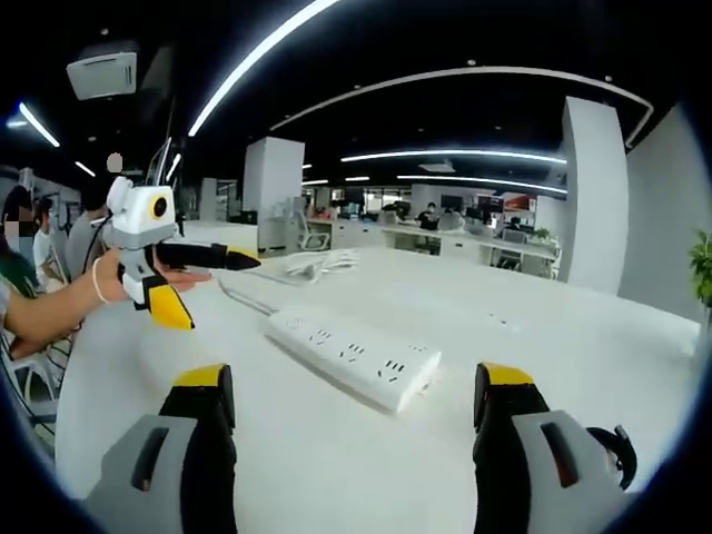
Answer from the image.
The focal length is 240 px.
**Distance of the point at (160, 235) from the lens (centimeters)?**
The camera is separated from the point at (160, 235) by 21.2 centimeters.

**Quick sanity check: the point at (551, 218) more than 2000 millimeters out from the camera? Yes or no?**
yes

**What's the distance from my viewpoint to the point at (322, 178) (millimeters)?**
The point at (322, 178) lies at roughly 5296 millimeters from the camera.

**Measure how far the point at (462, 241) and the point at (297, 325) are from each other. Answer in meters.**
The 3D distance between the point at (462, 241) and the point at (297, 325) comes to 2.235 meters.

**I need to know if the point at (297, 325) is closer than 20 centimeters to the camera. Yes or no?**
no

